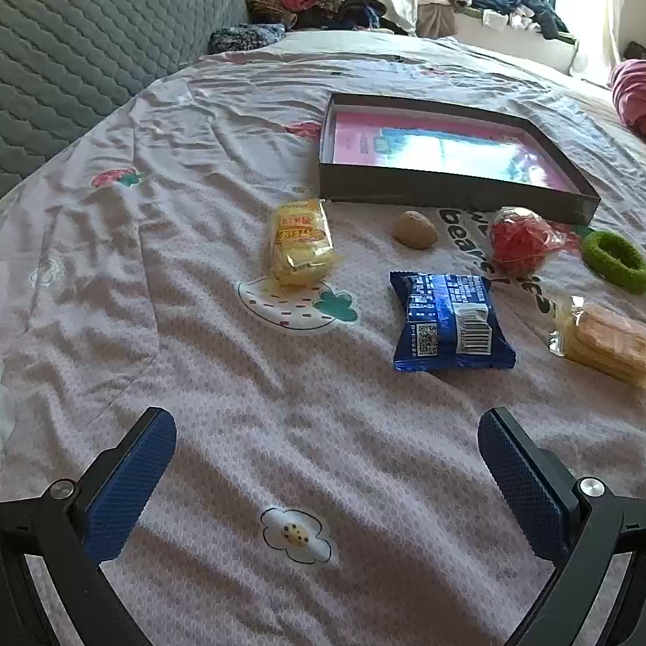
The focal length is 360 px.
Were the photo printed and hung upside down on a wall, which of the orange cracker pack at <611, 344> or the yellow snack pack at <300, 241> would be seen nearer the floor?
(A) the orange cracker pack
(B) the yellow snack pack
B
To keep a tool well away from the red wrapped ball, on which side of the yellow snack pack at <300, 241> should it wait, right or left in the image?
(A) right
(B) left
B
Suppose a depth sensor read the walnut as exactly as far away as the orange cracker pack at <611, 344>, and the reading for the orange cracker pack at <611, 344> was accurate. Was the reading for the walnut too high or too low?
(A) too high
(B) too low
B
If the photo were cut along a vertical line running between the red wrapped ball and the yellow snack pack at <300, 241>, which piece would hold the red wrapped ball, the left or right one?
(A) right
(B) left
A
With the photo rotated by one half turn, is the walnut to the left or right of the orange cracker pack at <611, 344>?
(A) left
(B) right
B
